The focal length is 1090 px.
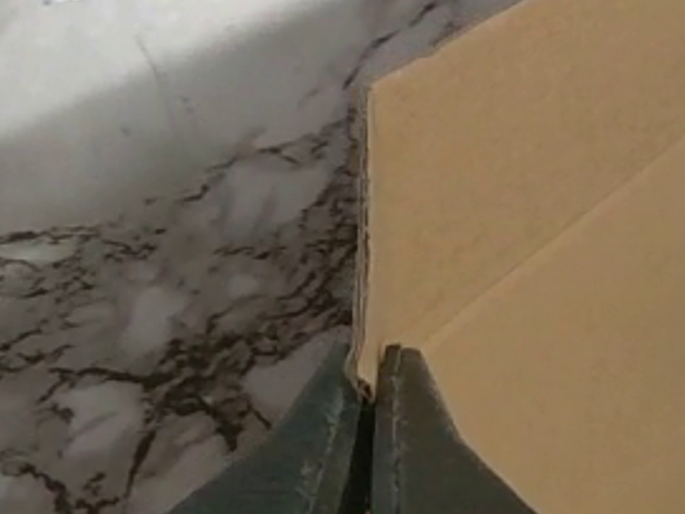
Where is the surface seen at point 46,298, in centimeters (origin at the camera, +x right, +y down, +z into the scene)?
(-6.1, 0.9, 23.4)

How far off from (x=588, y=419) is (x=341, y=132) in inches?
3.65

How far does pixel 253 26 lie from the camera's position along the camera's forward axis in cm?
25.5

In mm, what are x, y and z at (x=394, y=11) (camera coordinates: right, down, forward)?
(14, -62, 276)

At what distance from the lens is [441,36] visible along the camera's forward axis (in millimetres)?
285

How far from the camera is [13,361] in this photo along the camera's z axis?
0.761 ft

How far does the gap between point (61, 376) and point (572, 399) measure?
11.5cm

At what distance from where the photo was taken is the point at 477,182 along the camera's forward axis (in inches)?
7.48

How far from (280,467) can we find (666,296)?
0.19 m

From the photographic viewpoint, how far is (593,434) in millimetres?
268

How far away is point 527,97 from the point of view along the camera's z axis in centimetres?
19.1

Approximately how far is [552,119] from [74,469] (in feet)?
0.42

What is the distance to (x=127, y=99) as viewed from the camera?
239mm

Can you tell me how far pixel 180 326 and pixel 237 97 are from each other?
54 millimetres

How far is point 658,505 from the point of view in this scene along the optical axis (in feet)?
1.01

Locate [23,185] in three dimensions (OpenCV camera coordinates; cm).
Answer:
(-6.5, -1.5, 22.9)

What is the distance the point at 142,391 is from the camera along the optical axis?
0.815ft
